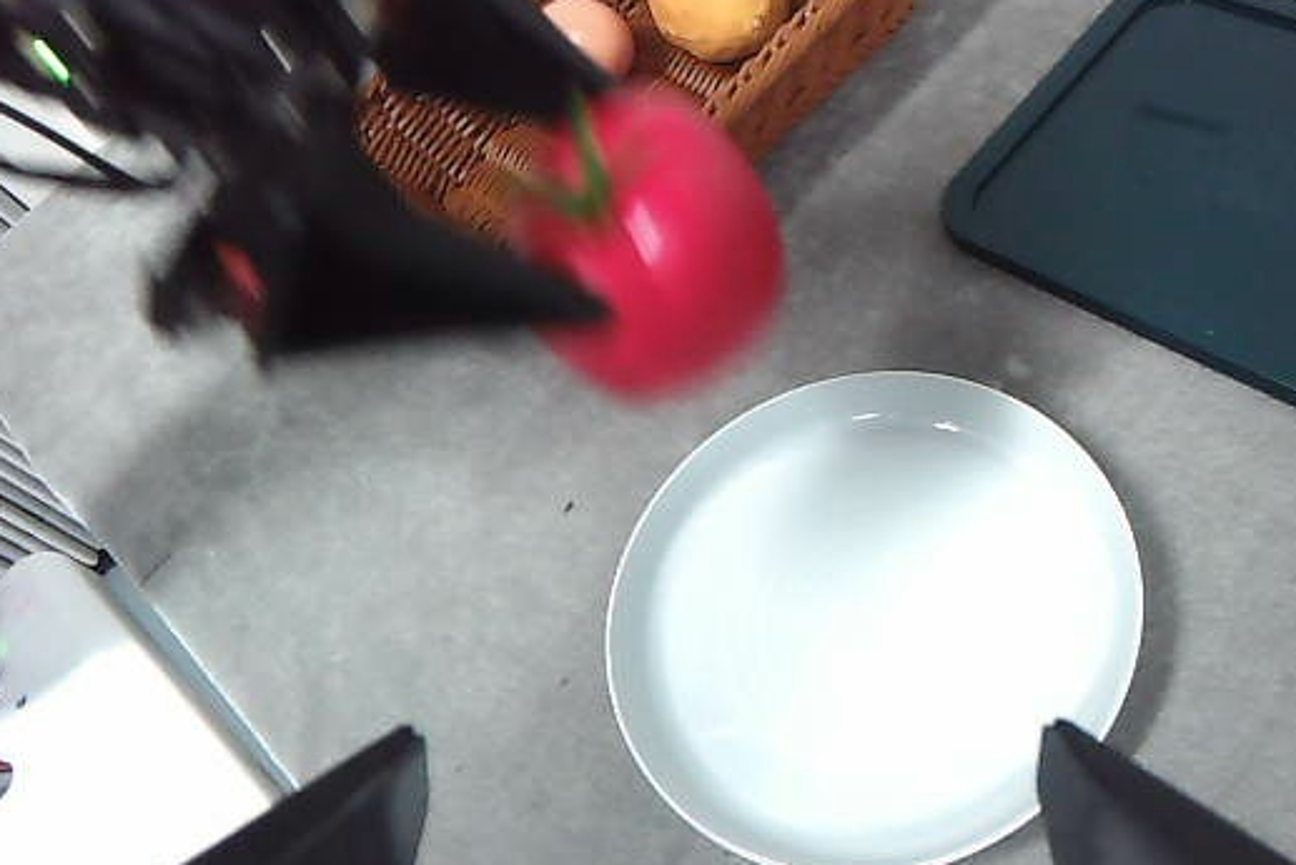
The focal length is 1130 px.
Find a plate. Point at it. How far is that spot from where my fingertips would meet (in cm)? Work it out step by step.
Where the fingertips would meet: at (741, 759), depth ~ 12.3 cm
Plate: at (876, 618), depth ~ 39.5 cm
Ahead = object depth - fingertip depth = 39.5 - 12.3 = 27.2 cm
Right of the fingertips ~ 4.9 cm
Down from the fingertips ~ 1.6 cm
Total distance = sqrt(ahead**2 + right**2 + down**2) = sqrt(27.2**2 + 4.9**2 + 1.6**2) = 27.7 cm
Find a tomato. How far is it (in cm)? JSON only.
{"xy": [665, 241], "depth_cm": 26.4}
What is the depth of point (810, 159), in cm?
51.7
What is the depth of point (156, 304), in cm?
30.7
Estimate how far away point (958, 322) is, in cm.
44.7
